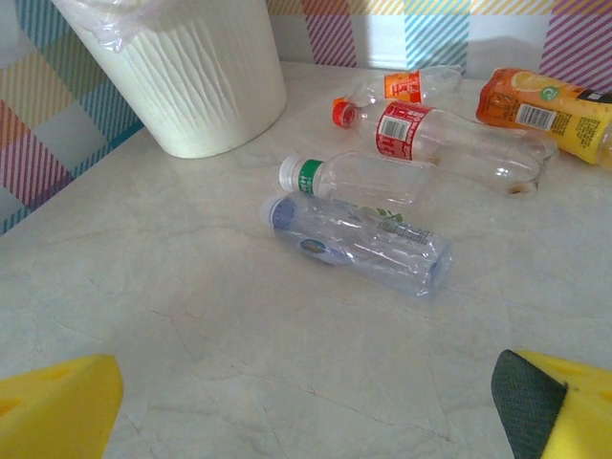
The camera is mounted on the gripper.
Operator: How far is it from the surface at (326, 120) over to the surface at (226, 77) in meters? Format: JSON
Robot: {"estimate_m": 0.147}
Operator: What distance is the surface at (387, 108) from the camera at in meters? Format: JSON
Robot: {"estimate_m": 0.400}
Operator: Which object, the surface at (326, 120) or the surface at (93, 344), has more distance to the camera? Format: JSON
Robot: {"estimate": "surface at (326, 120)"}
